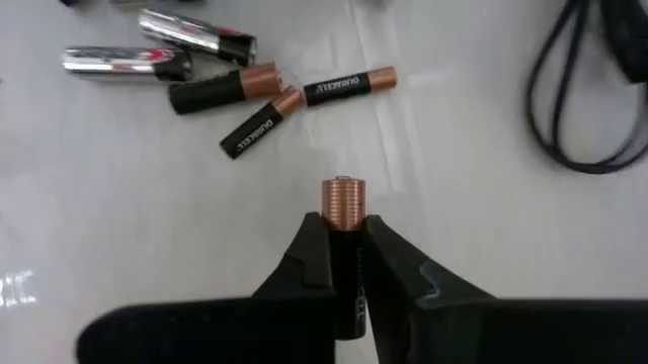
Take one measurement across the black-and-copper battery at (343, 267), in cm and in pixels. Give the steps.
Physical size ≈ 4.7 cm
Endpoints: (343, 177), (344, 339)
Size in the image = √((344 − 343)² + (339 − 177)²) = 162 px
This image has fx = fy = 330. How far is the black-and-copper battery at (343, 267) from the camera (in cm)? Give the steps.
Distance from the camera = focal length × physical size ÷ size in the image = 330 × 4.7 ÷ 162 = 9.6 cm
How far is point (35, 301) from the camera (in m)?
0.147
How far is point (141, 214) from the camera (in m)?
0.149
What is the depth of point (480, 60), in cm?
15.7
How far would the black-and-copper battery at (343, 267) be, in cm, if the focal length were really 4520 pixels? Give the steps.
Distance from the camera = focal length × physical size ÷ size in the image = 4520 × 4.7 ÷ 162 = 131.1 cm
